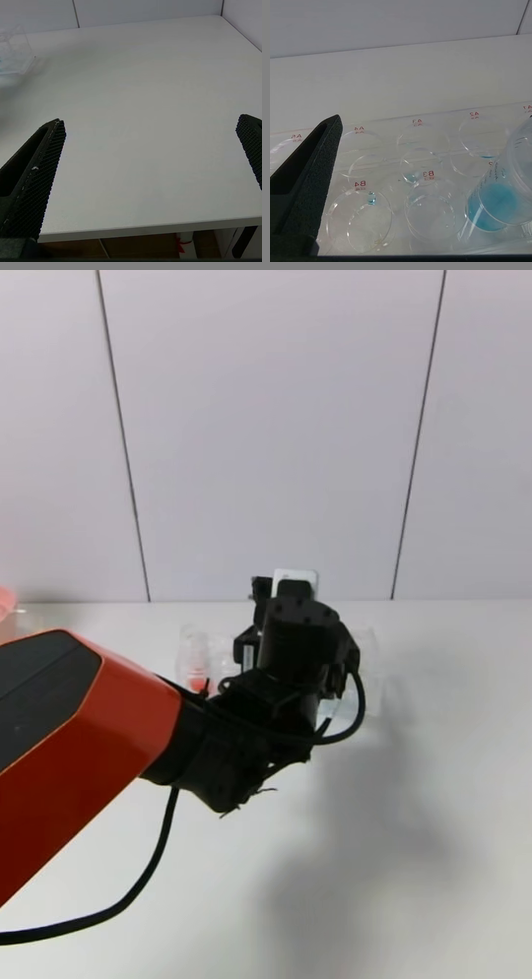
Question: Note to self: check how much farther the spot at 290,59 is from the camera than the spot at 419,188. Use inches. Digits only.
Answer: 4.5

Question: Which is farther out, the spot at 427,241 or the spot at 309,124?
Answer: spot at 309,124

Question: Determine whether the spot at 466,107 or the spot at 338,58 is closer to the camera.
Answer: spot at 466,107

Question: What's the distance from my viewpoint to the spot at 382,85? Use inches. Digits only.
Answer: 10.9

Question: need distance the spot at 309,124 to the spot at 338,58
Use inches. Digits only.
Answer: 4.1

